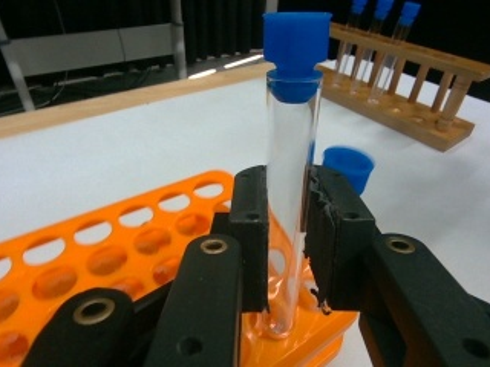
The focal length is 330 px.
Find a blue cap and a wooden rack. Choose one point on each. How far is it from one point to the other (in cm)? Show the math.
Blue cap: at (408, 19), depth ≈ 35.2 cm
Wooden rack: at (427, 123), depth ≈ 37.3 cm
Gap in the image plane ≈ 11.2 cm
Depth gap = 37.3 - 35.2 = 2.1 cm
Distance = √(gap in the image plane² + depth gap²) = √(11.2² + 2.1²) = 11.4 cm
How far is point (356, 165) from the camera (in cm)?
9.3
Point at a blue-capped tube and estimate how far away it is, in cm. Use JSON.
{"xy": [297, 31], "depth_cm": 6.3}
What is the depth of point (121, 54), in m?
1.627
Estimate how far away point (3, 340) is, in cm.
12.4
